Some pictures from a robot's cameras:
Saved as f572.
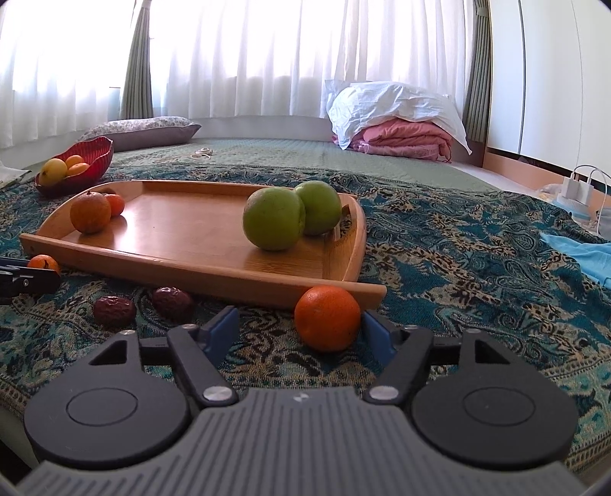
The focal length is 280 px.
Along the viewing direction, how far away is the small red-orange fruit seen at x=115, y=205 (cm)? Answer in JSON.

{"value_cm": 29.9}

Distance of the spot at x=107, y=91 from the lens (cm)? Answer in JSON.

{"value_cm": 129.0}

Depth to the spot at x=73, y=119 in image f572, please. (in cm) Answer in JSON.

{"value_cm": 106.6}

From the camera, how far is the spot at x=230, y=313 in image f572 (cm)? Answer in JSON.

{"value_cm": 11.8}

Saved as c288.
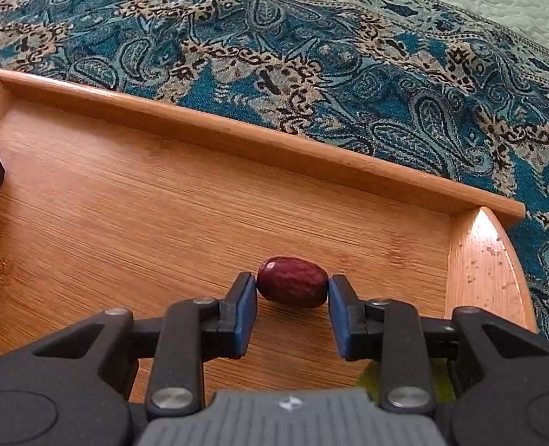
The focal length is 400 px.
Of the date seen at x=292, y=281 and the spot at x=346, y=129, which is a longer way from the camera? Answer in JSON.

{"value": "spot at x=346, y=129"}

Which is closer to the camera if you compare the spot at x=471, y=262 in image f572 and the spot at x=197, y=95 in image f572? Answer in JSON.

{"value": "spot at x=471, y=262 in image f572"}

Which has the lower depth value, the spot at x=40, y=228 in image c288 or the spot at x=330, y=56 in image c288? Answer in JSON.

{"value": "spot at x=40, y=228 in image c288"}

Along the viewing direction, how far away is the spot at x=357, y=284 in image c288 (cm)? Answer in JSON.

{"value_cm": 18.8}

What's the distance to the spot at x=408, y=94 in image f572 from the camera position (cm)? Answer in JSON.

{"value_cm": 126.3}

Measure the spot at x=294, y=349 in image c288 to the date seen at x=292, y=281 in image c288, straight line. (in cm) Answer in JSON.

{"value_cm": 4.0}

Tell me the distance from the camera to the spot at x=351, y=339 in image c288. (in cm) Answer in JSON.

{"value_cm": 9.9}

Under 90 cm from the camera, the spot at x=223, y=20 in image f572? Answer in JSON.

{"value": false}

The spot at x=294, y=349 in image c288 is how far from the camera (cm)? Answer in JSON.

{"value_cm": 17.0}

